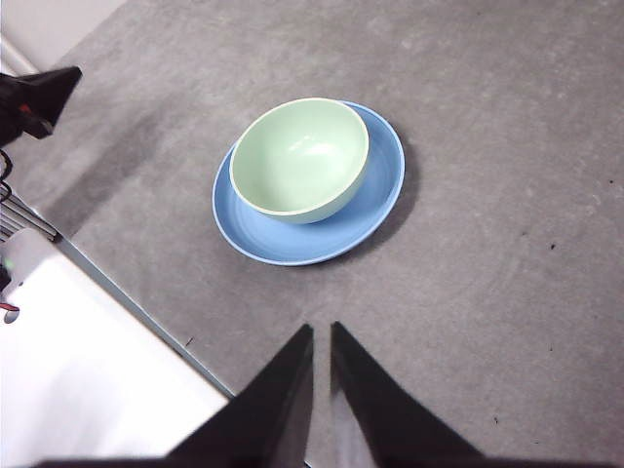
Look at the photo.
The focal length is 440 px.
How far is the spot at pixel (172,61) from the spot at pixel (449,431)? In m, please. about 0.663m
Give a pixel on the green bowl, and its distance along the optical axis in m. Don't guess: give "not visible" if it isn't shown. (300,159), 0.462m
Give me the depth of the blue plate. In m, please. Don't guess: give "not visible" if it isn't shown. about 0.428m
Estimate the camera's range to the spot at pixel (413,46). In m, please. about 0.519m
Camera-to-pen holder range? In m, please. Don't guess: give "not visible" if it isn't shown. not visible
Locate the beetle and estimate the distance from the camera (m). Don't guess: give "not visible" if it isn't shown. not visible
